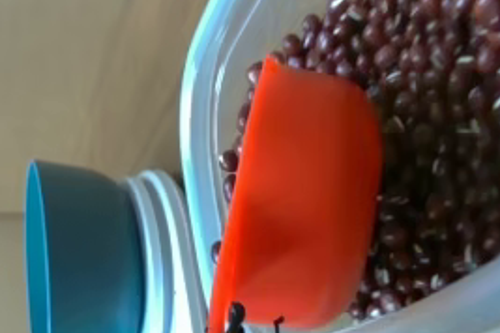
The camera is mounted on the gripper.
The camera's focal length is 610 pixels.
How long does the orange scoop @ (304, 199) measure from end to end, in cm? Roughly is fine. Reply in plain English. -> Looks like 5 cm.
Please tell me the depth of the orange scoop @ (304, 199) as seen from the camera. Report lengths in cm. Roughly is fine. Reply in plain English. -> Depth: 12 cm.
